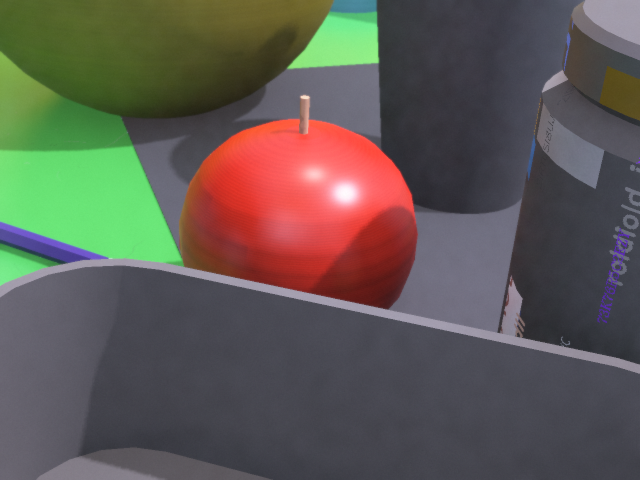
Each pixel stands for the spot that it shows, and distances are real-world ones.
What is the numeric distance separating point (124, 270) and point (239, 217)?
0.140 ft

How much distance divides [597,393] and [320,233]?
8.1 centimetres

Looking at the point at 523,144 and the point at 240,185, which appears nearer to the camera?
the point at 240,185

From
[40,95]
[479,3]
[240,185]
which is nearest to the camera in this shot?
[240,185]

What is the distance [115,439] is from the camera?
21.7cm

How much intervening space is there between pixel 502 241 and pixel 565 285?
137 mm

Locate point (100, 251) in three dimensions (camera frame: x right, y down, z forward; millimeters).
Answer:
(-76, 4, 307)

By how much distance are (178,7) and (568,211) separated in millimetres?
204

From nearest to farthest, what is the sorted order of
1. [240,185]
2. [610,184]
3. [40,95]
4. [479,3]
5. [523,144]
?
1. [610,184]
2. [240,185]
3. [479,3]
4. [523,144]
5. [40,95]

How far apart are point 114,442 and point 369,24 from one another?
16.01 inches

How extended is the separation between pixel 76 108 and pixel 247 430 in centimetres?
25.6

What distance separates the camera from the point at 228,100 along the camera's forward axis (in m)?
0.404

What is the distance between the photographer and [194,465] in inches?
8.48

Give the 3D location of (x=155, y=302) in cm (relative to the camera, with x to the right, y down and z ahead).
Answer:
(-3.6, 1.4, 19.8)

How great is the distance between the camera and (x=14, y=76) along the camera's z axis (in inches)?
17.81

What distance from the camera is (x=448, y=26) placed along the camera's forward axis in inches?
11.95

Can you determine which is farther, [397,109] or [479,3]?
[397,109]

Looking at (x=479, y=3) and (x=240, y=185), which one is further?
(x=479, y=3)

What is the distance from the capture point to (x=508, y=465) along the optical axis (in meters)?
0.190

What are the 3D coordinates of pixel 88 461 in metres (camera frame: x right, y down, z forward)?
(-0.056, 0.053, 0.215)

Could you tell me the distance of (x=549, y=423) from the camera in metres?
0.182

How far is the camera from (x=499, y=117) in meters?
0.321

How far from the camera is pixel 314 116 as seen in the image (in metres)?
0.425
